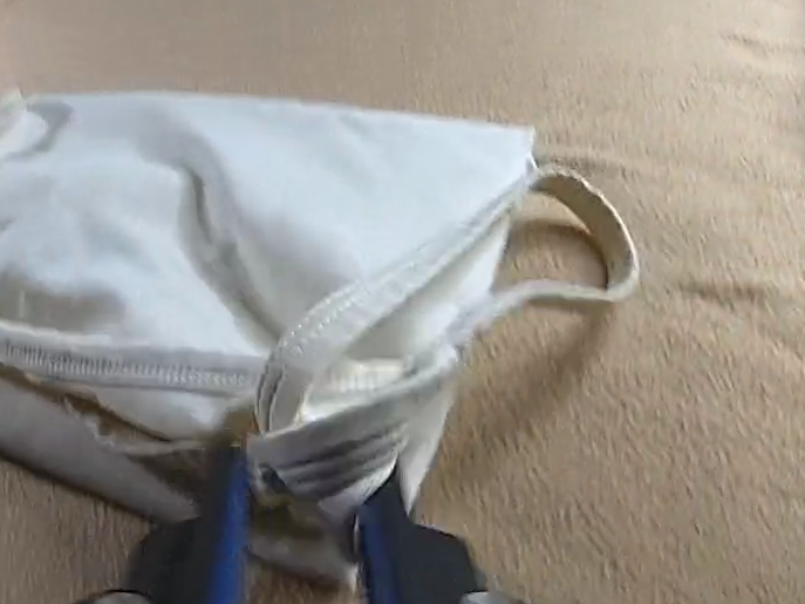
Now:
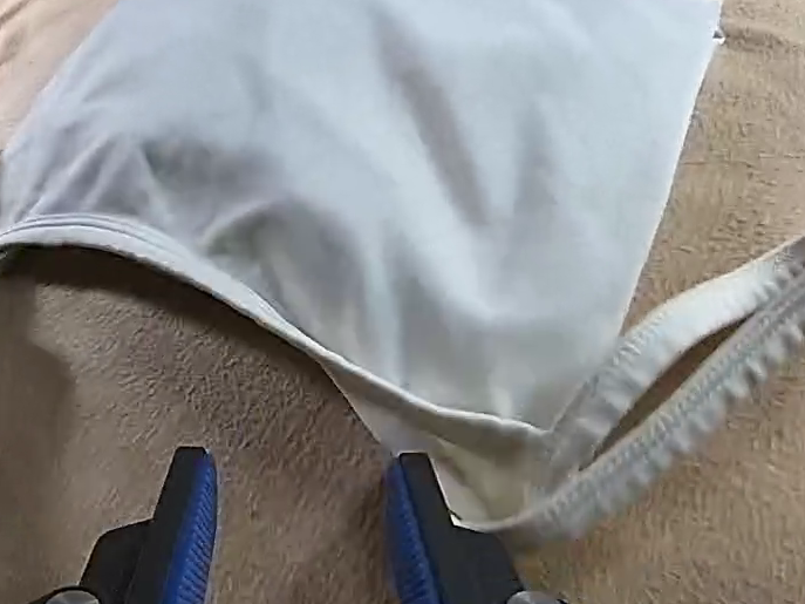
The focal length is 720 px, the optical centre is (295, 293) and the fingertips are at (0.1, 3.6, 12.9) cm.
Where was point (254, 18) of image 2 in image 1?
[82, 166]
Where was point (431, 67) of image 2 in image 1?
[247, 209]
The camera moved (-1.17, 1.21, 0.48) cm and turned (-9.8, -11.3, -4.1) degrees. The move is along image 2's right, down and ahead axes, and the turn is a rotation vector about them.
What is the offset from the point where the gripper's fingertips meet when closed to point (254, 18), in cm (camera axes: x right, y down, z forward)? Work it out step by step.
In image 1: (82, 166)
Lens distortion: too large to triangulate
Depth ≈ 25.2 cm
Right of the camera ≈ -1.5 cm
Down from the camera ≈ -10.2 cm
From the fingertips = (right, down, depth) - fingertips = (-1.5, -10.2, 25.2) - (0.1, 3.6, 12.9) = (-1.6, -13.8, 12.3) cm
Between the fingers? no
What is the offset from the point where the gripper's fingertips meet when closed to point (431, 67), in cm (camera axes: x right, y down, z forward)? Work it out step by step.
In image 1: (247, 209)
Lens distortion: too large to triangulate
Depth ≈ 21.2 cm
Right of the camera ≈ 4.2 cm
Down from the camera ≈ -7.0 cm
From the fingertips = (right, down, depth) - fingertips = (4.2, -7.0, 21.2) - (0.1, 3.6, 12.9) = (4.1, -10.6, 8.3) cm
Between the fingers? no
